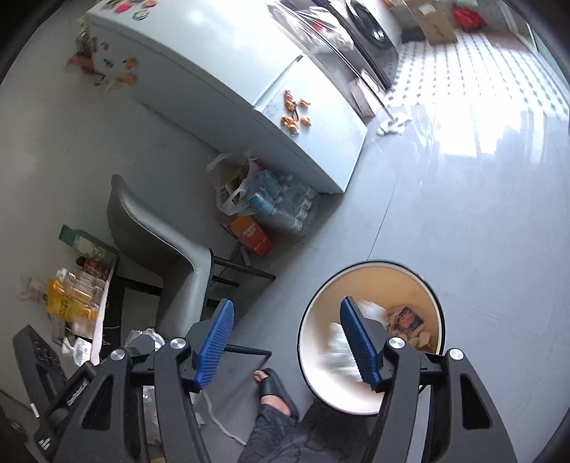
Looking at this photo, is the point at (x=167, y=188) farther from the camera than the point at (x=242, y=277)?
No
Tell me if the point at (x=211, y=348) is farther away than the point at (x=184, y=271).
No
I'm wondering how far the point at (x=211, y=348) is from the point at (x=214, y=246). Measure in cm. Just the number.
122.6
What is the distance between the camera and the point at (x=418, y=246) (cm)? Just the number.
65.7
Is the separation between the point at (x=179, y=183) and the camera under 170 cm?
Yes
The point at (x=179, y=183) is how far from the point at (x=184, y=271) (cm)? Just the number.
51.0
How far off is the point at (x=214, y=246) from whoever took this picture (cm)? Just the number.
124.8
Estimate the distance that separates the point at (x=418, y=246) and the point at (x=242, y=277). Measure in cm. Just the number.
97.5
